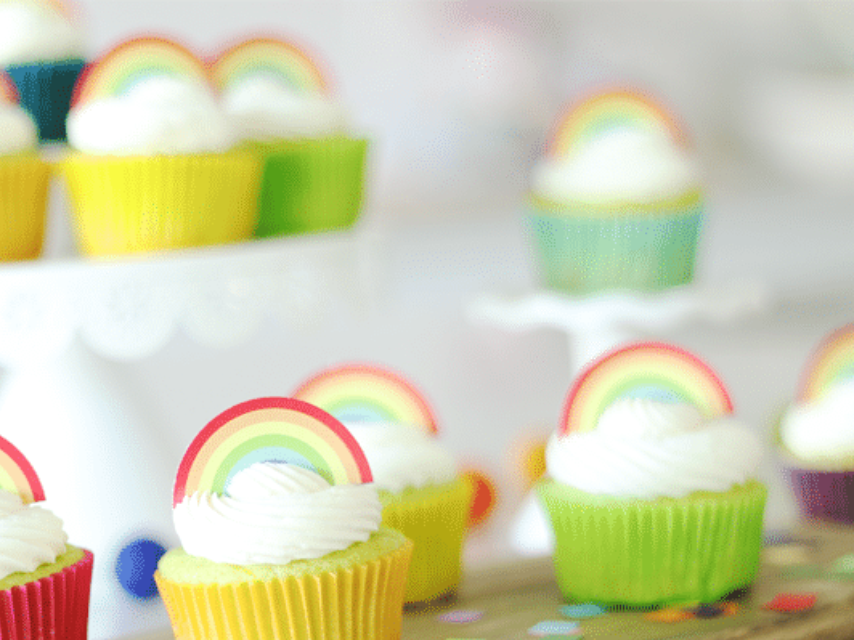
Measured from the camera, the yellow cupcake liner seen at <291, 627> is 23 in away.
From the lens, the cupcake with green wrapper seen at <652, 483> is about 26 in away.
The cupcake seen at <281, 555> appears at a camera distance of 23 in.
